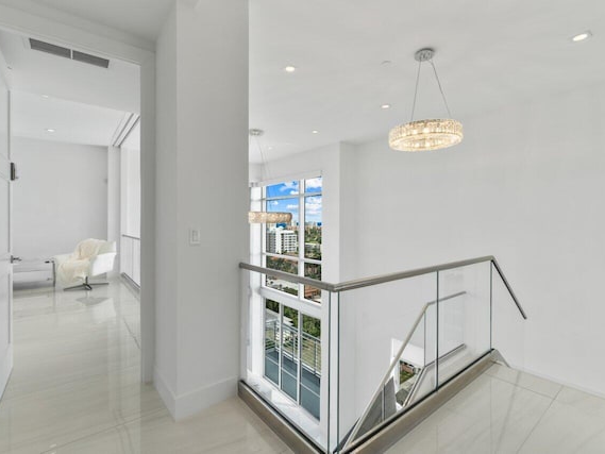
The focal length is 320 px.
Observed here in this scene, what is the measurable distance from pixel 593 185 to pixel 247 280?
4.17 m

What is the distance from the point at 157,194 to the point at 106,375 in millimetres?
1638

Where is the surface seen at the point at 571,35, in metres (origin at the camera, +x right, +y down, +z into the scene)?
(2.36, -1.68, 2.75)

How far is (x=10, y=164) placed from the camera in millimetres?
2672

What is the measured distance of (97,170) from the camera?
295 inches

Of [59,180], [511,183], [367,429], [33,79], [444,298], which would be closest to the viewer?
[367,429]

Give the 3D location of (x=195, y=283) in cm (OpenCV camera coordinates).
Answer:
(-73, 38, 221)

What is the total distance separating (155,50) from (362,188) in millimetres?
4840

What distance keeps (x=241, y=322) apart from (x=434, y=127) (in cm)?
244

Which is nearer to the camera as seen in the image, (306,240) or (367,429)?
(367,429)

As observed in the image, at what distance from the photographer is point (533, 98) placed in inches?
163

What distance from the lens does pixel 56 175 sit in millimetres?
7091

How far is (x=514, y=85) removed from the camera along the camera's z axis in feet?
12.4

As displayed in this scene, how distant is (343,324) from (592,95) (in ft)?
13.8

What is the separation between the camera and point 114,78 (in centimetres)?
349

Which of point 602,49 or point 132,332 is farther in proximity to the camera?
point 132,332

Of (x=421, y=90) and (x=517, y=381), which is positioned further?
(x=421, y=90)

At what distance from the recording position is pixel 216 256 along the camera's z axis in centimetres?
230

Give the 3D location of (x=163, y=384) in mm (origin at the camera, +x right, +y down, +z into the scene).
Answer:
(-1020, 1155, 2384)

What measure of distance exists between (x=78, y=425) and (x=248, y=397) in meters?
1.09

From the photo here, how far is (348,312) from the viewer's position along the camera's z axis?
207 centimetres

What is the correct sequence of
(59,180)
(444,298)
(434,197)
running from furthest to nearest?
(59,180), (434,197), (444,298)

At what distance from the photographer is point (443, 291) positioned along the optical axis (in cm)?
294
